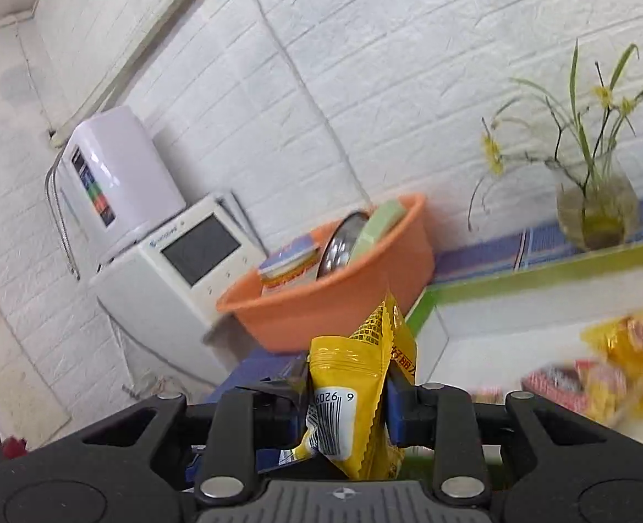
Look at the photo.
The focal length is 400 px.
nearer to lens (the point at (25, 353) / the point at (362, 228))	The point at (362, 228).
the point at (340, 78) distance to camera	61.2 centimeters.
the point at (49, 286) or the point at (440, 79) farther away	The point at (49, 286).
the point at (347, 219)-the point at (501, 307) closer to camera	The point at (501, 307).
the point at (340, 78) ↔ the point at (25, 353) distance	101.4 centimeters.
